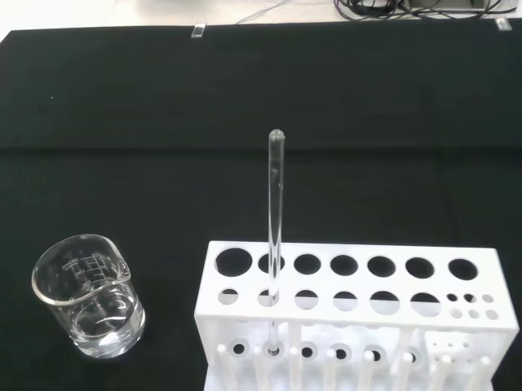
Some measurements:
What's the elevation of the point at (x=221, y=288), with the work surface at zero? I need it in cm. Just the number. 8.7
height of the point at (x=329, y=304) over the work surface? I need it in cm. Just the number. 8.7
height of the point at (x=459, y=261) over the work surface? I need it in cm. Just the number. 8.2
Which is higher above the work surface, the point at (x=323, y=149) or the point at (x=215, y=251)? point at (x=215, y=251)
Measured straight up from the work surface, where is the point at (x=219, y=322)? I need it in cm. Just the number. 7.7
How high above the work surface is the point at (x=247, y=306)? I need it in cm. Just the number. 8.8
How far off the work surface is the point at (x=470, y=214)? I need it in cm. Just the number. 0.0
